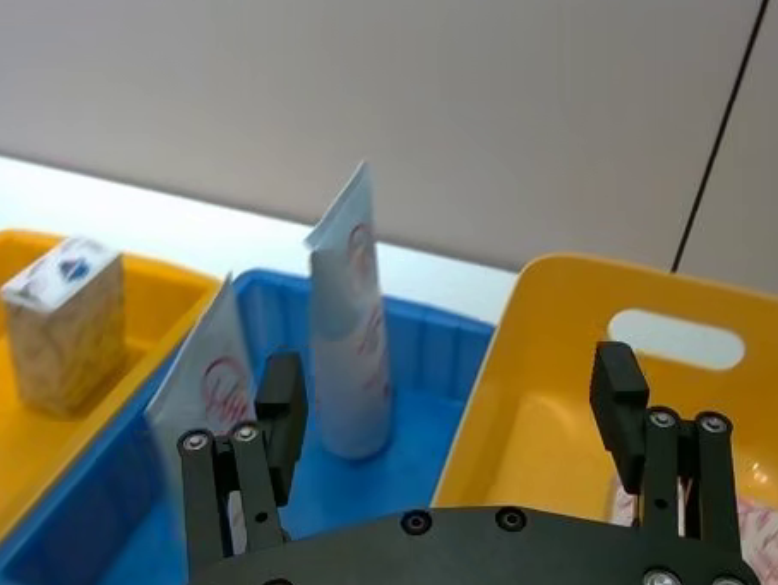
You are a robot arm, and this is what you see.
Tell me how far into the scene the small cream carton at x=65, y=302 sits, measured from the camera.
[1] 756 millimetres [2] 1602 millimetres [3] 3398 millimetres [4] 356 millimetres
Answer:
4
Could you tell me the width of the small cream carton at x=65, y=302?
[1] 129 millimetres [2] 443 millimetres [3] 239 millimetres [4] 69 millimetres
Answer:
4
